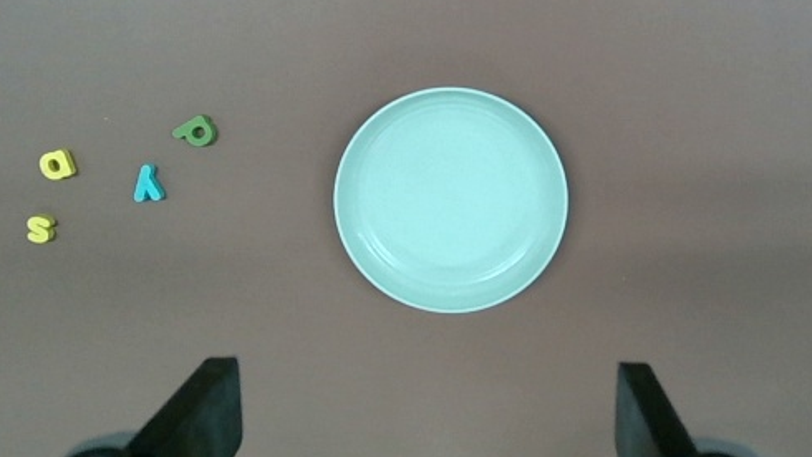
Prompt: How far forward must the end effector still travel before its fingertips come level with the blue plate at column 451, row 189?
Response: Roughly 40.2 cm.

